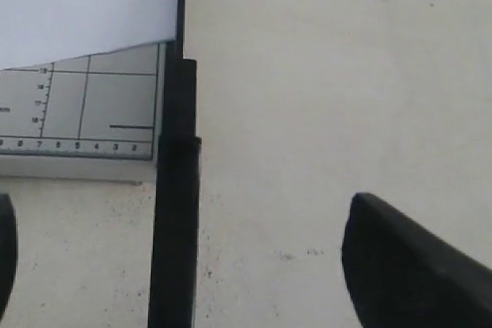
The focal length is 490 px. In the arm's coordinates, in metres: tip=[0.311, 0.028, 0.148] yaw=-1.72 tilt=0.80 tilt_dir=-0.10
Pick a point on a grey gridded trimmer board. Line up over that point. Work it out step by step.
Grey gridded trimmer board: pixel (79, 117)
Spot straight below the gripper: (187, 266)
Offset right in the picture ≈ -0.060 m
Offset up in the picture ≈ 0.080 m
Picture right, in the arm's axes = (cos(yaw), sin(yaw)) = (cos(-1.72), sin(-1.72)) = (-0.149, -0.989)
Picture up, in the arm's axes = (-sin(yaw), cos(yaw)) = (0.989, -0.149)
Move = offset right × picture right + offset up × picture up = -0.060 × (-0.149, -0.989) + 0.080 × (0.989, -0.149) = (0.088, 0.047) m
Target = tip + move = (0.311, 0.028) + (0.088, 0.047) = (0.399, 0.075) m
Distance to move = √(0.088² + 0.047²) = 0.100 m
Lined up before the move (within 0.02 m)? 0.100 ≥ 0.02, so no
